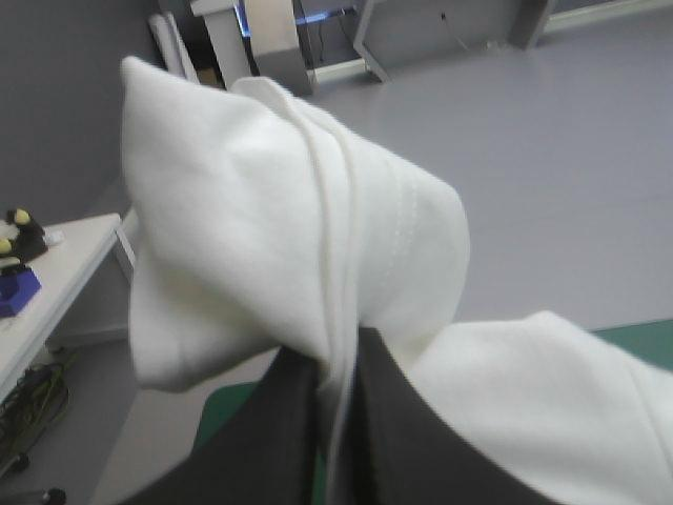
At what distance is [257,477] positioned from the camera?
6.3 cm

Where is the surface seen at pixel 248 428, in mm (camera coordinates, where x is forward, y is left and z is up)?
(79, 13, -31)

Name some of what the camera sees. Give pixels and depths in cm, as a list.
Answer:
- T-shirt (272, 242): 11.9 cm

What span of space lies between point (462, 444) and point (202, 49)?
477.8cm

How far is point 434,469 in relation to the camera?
0.066m

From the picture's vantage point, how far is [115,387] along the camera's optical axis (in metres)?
2.194

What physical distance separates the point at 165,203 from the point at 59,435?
2308mm

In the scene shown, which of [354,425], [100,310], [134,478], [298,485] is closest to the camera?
[298,485]

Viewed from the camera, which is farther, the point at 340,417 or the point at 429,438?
the point at 340,417

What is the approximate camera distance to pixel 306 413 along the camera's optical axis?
8.3 centimetres

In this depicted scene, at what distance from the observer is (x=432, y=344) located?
0.148 metres

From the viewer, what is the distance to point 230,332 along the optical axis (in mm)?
123

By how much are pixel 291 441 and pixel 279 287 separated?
4.4 cm

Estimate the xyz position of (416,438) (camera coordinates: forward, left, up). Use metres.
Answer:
(0.074, -0.012, -0.030)

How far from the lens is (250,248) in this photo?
118 millimetres

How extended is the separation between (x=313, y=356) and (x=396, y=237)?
0.047 meters

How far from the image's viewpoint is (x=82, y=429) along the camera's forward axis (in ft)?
6.637

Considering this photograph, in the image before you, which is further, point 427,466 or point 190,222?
point 190,222
